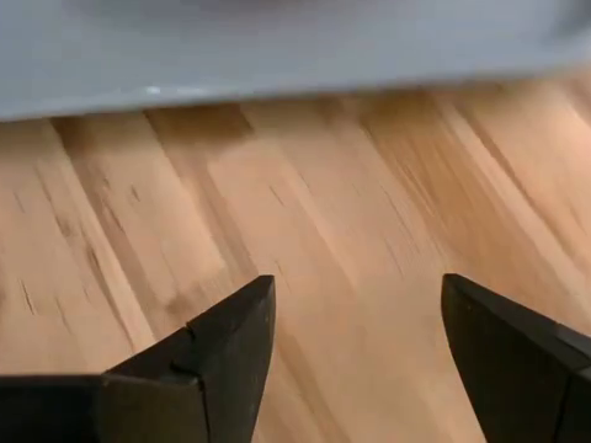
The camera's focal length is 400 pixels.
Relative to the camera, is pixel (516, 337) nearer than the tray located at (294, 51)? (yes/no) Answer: yes
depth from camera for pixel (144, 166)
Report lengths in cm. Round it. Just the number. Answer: 21
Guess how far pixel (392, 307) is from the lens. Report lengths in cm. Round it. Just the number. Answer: 17
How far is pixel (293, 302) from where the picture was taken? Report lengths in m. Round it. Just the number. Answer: 0.18
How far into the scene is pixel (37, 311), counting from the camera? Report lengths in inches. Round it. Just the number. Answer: 8
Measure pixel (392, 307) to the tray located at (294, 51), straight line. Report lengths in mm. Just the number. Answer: 136
